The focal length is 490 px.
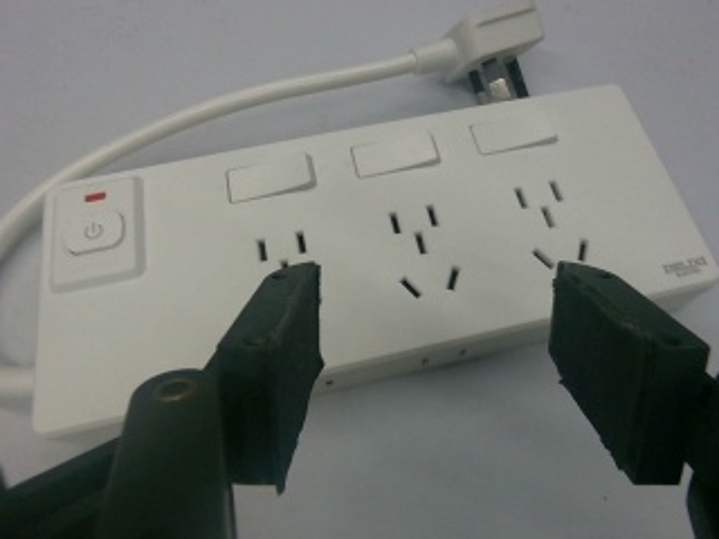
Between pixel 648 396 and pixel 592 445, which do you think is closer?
pixel 648 396

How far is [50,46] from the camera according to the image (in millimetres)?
237

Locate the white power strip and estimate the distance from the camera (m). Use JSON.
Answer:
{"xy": [387, 245], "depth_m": 0.159}

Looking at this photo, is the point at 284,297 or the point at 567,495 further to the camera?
the point at 567,495

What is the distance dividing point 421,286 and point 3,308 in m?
0.151

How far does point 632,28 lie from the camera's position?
0.227 metres

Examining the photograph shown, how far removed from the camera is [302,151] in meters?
0.176

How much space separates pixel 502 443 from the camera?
15.6 cm

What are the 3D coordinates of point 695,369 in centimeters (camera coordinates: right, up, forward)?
(4.8, -1.4, 6.6)

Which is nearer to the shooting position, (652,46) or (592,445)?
(592,445)

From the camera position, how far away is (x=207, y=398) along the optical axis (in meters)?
0.069

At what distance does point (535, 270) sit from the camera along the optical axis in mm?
153

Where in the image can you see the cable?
[142,140]

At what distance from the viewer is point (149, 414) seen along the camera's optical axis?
0.067 metres

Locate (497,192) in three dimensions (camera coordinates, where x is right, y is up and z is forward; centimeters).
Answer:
(4.8, 2.7, 16.5)

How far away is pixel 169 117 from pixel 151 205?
0.040 metres

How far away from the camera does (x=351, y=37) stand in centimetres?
23.2

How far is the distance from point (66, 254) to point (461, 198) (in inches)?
5.11

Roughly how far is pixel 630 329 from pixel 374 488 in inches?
4.23
